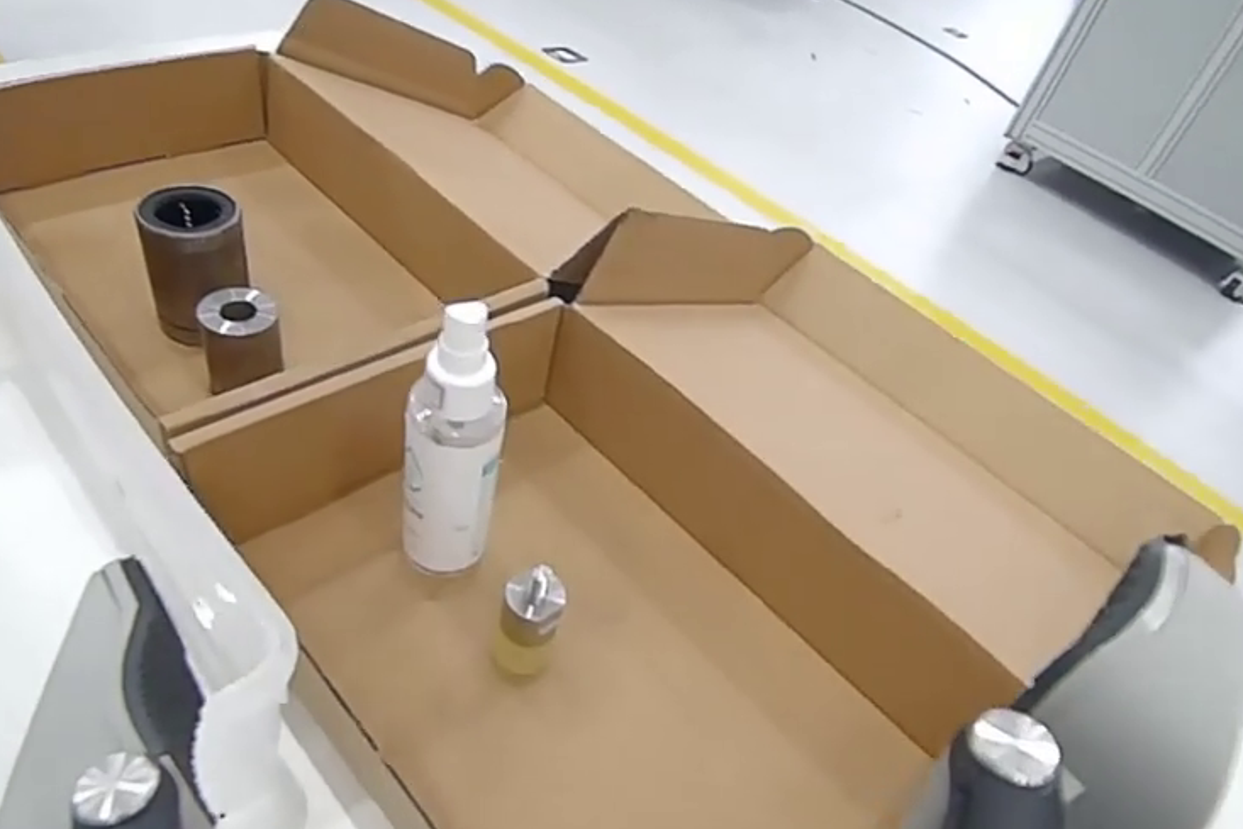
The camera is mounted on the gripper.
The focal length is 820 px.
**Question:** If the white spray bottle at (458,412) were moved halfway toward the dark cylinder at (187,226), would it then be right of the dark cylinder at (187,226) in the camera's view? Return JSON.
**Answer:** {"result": "yes"}

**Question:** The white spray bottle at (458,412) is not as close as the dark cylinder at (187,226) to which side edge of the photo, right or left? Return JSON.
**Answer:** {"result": "left"}

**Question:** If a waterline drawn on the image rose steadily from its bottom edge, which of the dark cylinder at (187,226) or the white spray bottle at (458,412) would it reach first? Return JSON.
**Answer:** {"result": "the white spray bottle"}

